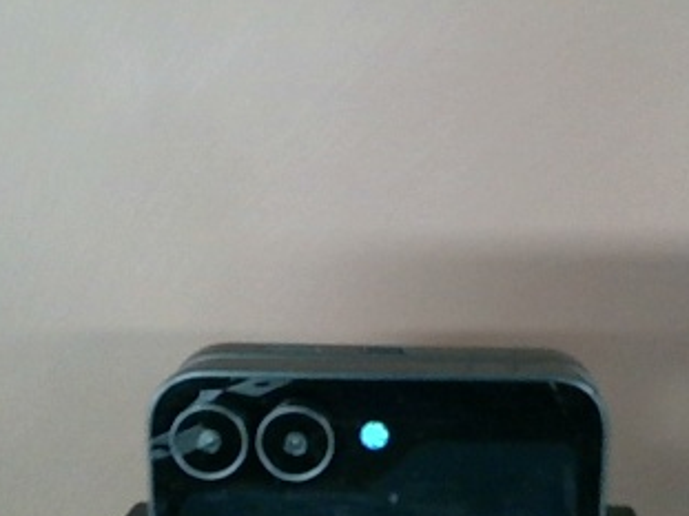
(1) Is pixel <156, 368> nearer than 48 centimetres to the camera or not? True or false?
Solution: True
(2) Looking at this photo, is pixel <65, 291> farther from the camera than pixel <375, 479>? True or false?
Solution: True
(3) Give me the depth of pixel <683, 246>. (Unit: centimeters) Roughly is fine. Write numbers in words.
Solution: Twenty-one centimetres
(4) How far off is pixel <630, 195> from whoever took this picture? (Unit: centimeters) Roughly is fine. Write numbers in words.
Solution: Twenty-one centimetres
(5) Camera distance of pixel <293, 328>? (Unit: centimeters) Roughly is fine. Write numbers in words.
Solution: Twenty-two centimetres
